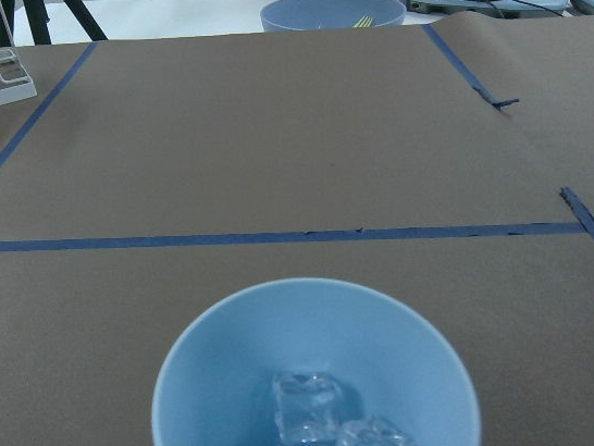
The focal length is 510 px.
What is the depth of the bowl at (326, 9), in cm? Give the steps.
Actual size ≈ 19.7 cm
Edges: (261, 14), (403, 7)
Size in pixels = √((403 - 261)² + (14 - 7)²) = 142 px
Distance from the camera = focal length × actual size / size in pixels = 510 × 19.7 / 142 = 70.8 cm
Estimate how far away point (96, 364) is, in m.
0.240
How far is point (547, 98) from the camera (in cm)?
43.0
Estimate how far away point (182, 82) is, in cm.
50.8
